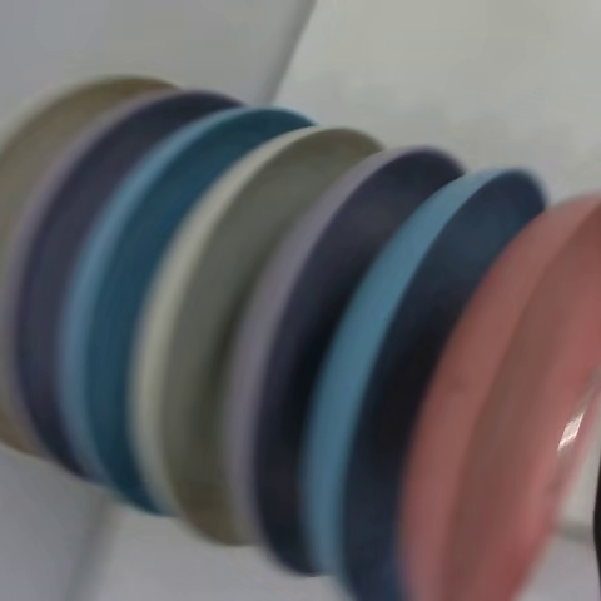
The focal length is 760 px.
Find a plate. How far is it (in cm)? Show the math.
Position in the image: (226, 241)
Endpoints: (171, 509), (294, 132)
Apparent size = √((294 - 171)² + (509 - 132)²) = 397 px
Actual size ≈ 14.6 cm
Distance = focal length · actual size / apparent size = 760 · 14.6 / 397 = 27.9 cm
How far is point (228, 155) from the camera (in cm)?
29.8
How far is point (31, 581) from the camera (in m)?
0.461
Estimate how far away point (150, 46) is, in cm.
42.1
